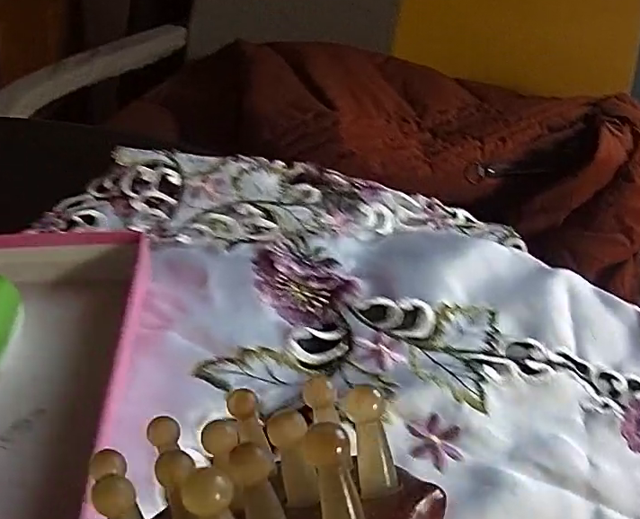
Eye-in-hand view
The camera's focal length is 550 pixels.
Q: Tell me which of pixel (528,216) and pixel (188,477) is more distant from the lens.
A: pixel (528,216)
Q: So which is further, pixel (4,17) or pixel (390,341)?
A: pixel (4,17)
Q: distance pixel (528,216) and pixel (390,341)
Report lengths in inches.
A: 14.5 inches
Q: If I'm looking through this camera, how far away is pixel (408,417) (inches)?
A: 9.6 inches
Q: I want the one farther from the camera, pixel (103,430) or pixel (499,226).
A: pixel (499,226)
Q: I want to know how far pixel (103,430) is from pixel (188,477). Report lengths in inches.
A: 4.6 inches
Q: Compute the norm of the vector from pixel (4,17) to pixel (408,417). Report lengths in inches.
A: 49.5 inches
